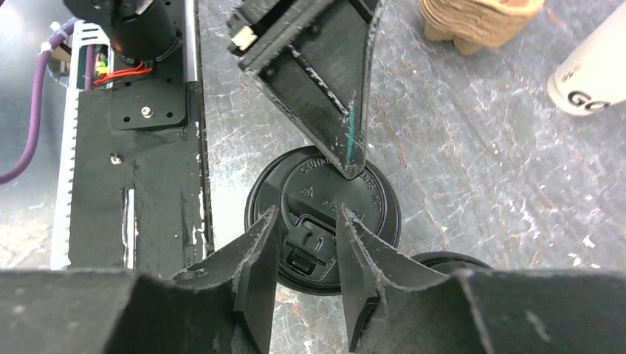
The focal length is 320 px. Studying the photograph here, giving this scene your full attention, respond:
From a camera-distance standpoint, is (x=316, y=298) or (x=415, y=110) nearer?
(x=316, y=298)

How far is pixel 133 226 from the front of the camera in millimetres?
280

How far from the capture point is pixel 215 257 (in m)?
0.089

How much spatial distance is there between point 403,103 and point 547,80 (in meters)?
0.177

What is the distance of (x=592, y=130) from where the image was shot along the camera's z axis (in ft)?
1.134

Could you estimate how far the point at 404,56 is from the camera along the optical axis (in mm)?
361

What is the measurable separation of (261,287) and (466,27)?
0.327 metres

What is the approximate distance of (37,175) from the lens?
291mm

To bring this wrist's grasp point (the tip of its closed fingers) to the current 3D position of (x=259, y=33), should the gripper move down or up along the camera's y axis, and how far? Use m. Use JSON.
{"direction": "up", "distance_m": 0.084}

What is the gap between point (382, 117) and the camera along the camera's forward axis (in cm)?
33.4

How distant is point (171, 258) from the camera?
0.910 ft

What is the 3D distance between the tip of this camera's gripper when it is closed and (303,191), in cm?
3.3

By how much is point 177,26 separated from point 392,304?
37.5 centimetres

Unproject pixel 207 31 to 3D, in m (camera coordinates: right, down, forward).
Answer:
(-0.116, -0.165, 0.355)

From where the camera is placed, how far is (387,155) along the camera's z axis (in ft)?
1.053

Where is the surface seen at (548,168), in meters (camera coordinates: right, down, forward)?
(0.245, -0.010, 0.328)

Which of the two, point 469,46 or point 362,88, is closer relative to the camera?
point 362,88

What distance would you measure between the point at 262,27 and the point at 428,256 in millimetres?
151

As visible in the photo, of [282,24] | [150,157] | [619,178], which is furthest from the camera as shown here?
[619,178]

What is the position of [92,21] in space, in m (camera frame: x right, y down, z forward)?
(-0.181, -0.130, 0.261)

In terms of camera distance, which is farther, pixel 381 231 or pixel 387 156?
pixel 387 156

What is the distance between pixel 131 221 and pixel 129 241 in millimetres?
18

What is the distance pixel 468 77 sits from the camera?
357mm

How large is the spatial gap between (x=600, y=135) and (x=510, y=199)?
0.456 feet

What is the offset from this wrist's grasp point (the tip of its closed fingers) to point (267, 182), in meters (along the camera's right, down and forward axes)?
(-0.024, -0.014, 0.033)

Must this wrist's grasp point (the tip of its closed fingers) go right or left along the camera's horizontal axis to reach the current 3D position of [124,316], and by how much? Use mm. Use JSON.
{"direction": "left", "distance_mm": 18}

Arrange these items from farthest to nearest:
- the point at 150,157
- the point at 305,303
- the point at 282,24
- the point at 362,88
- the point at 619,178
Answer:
the point at 619,178, the point at 150,157, the point at 305,303, the point at 362,88, the point at 282,24
